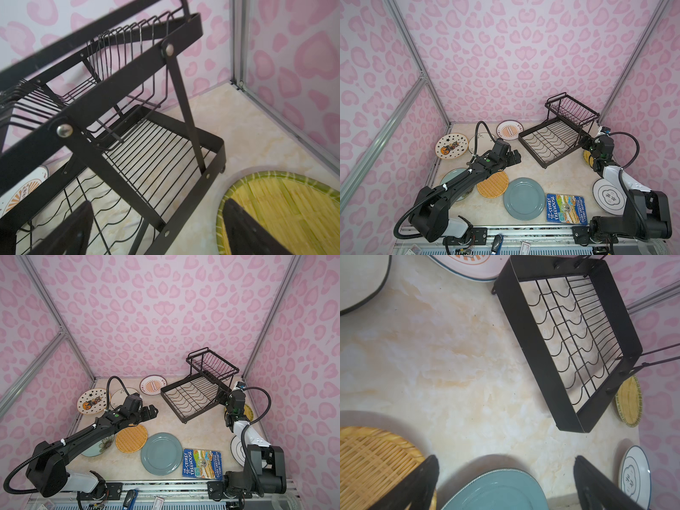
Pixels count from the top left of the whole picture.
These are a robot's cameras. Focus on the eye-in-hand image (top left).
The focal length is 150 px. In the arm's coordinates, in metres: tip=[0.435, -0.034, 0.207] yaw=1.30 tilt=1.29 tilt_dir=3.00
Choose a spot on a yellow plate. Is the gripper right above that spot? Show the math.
Yellow plate: at (288, 208)
Going straight down, the gripper lands at: (204, 252)
Gap right in the picture ≈ 0.128 m
Gap up in the picture ≈ 0.038 m
Picture right, in the arm's axes = (cos(yaw), sin(yaw)) = (cos(1.30), sin(1.30)) = (0.267, 0.964)
Picture up, in the arm's axes = (-sin(yaw), cos(yaw)) = (-0.964, 0.267)
Move = gap right × picture right + gap up × picture up = 0.128 × (0.267, 0.964) + 0.038 × (-0.964, 0.267) = (-0.002, 0.134) m
New position = tip + move = (0.435, -0.034) + (-0.002, 0.134) = (0.433, 0.100) m
Length of the move = √((-0.002)² + 0.134²) = 0.134 m
Lined up (within 0.02 m)? 0.134 ≥ 0.02, so no
